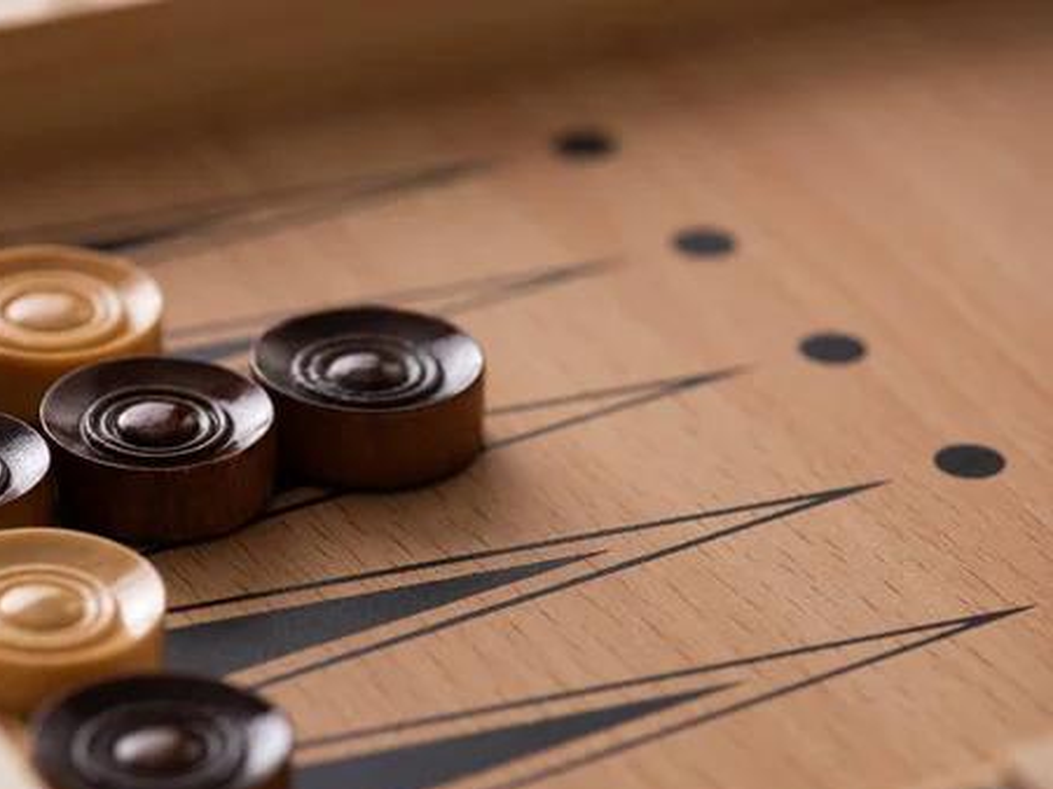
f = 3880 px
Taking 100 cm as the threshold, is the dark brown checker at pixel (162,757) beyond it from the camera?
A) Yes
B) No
B)
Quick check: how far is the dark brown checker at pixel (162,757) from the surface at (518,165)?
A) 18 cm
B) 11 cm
A)
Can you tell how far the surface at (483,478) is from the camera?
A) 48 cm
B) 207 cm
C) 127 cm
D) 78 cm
A)
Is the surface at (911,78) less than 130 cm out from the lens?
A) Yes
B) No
A)
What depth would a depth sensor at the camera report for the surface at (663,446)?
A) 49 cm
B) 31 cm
A)
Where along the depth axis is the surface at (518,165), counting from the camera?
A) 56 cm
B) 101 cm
A)
